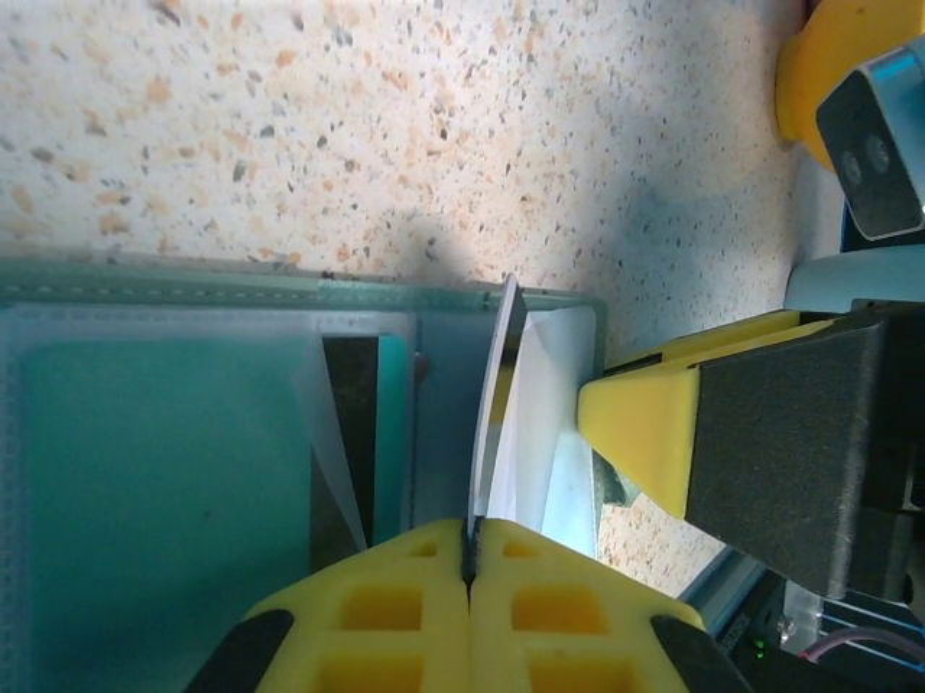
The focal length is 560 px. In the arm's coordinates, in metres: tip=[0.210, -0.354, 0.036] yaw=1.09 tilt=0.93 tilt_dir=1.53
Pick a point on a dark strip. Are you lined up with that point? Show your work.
Dark strip: at (347, 433)
Spot straight below the gripper: (383, 516)
Error right in the image ~ -0.008 m
Error up in the image ~ 0.017 m
Image right, in the arm's axes = (cos(yaw), sin(yaw)) = (cos(1.09), sin(1.09)) = (0.462, 0.887)
Image up, in the arm's axes = (-sin(yaw), cos(yaw)) = (-0.887, 0.462)
Move = error right * image right + error up * image up = -0.008 * (0.462, 0.887) + 0.017 * (-0.887, 0.462) = (-0.019, 0.001) m
Goal = tip + move = (0.210, -0.354) + (-0.019, 0.001) = (0.191, -0.353) m
Length of the move = sqrt((-0.019)**2 + 0.001**2) = 0.019 m
Lined up (within 0.02 m)? 0.019 < 0.02, so yes
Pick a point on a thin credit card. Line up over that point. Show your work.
Thin credit card: at (493, 390)
Spot straight below the gripper: (383, 516)
Error right in the image ~ 0.007 m
Error up in the image ~ 0.025 m
Image right, in the arm's axes = (cos(yaw), sin(yaw)) = (cos(1.09), sin(1.09)) = (0.462, 0.887)
Image up, in the arm's axes = (-sin(yaw), cos(yaw)) = (-0.887, 0.462)
Move = error right * image right + error up * image up = 0.007 * (0.462, 0.887) + 0.025 * (-0.887, 0.462) = (-0.019, 0.018) m
Goal = tip + move = (0.210, -0.354) + (-0.019, 0.018) = (0.191, -0.336) m
Length of the move = sqrt((-0.019)**2 + 0.018**2) = 0.026 m
Lined up before moving (within 0.02 m)? 0.026 >= 0.02, so no
